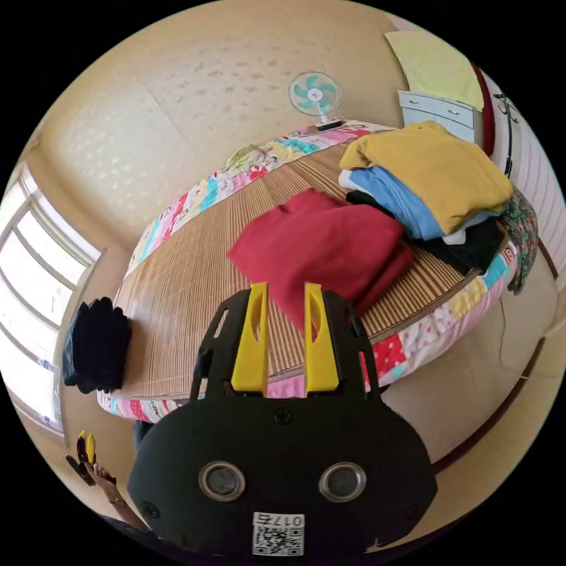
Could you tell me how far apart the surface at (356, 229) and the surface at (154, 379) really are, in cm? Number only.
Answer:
70.5
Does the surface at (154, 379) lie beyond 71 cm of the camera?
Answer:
No.
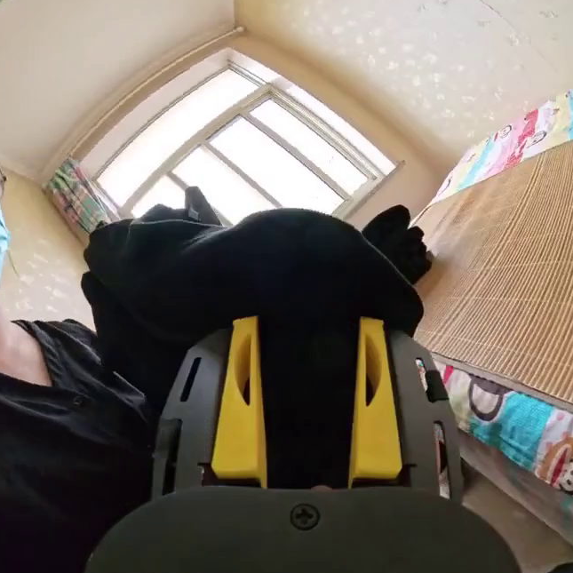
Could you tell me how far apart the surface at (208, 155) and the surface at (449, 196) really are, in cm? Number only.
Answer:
214.8
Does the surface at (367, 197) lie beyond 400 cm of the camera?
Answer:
No.
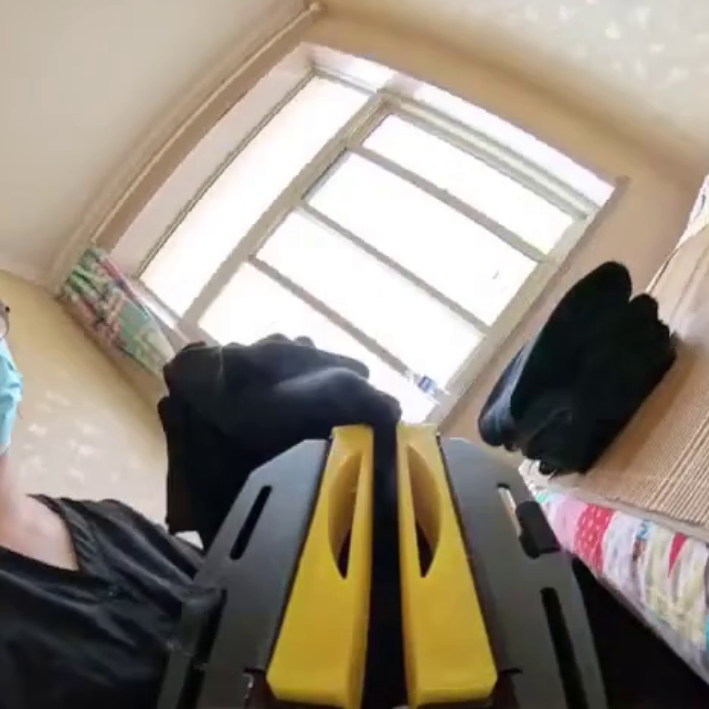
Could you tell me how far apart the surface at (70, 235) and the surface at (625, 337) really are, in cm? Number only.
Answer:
340.8
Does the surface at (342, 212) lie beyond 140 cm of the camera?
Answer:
Yes.
